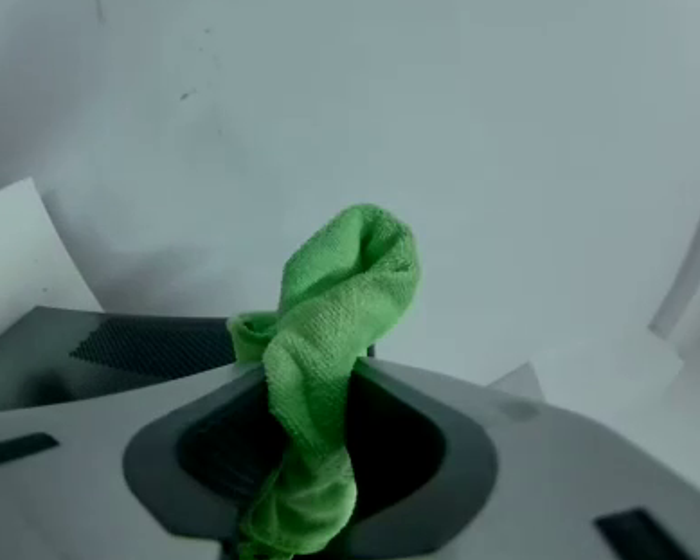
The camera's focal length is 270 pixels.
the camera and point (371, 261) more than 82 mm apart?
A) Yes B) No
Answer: A
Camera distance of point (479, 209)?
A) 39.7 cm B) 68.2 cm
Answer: A
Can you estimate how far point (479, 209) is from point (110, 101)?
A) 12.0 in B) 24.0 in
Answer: B
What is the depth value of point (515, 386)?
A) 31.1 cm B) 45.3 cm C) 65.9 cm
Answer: C
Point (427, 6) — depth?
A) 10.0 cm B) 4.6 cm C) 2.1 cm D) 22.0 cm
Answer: D
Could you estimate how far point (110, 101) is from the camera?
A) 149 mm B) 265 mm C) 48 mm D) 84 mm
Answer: B
